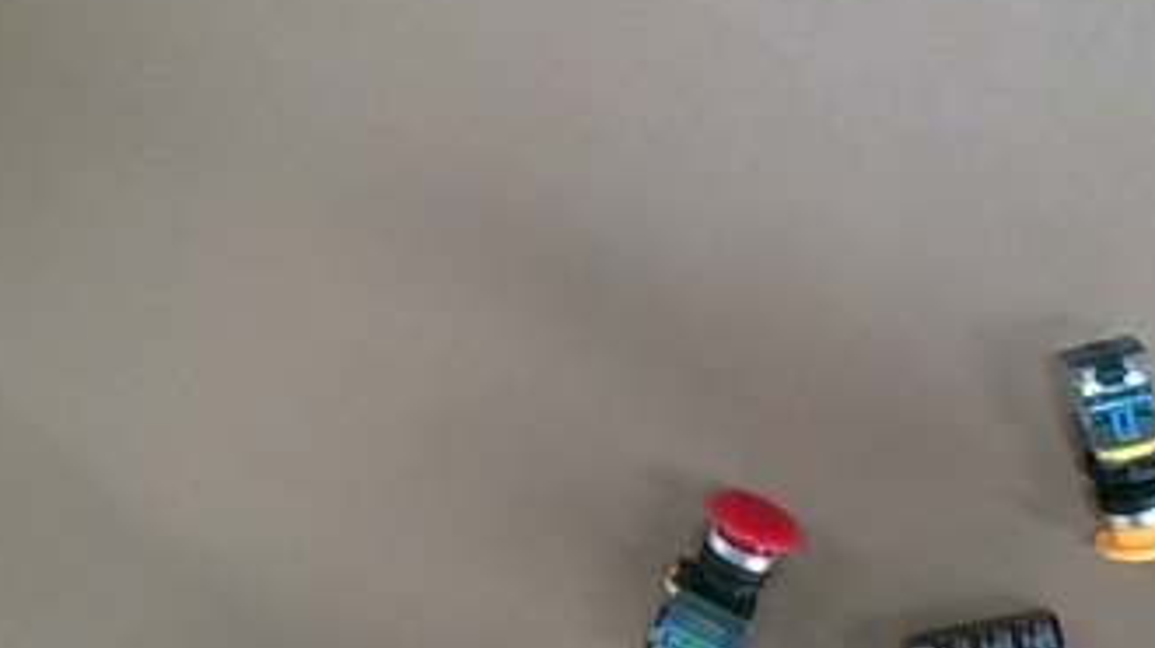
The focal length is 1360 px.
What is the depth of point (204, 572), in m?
0.595
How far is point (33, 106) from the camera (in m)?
0.585
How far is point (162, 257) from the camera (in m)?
0.584
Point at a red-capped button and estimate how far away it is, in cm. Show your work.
Location: (754, 523)
Edges: (713, 504), (797, 547)
Size in the image = √((797 − 713)² + (547 − 504)²) = 94 px
Real size ≈ 3.7 cm
Distance from the camera = focal length × real size ÷ size in the image = 1360 × 3.7 ÷ 94 = 53.5 cm
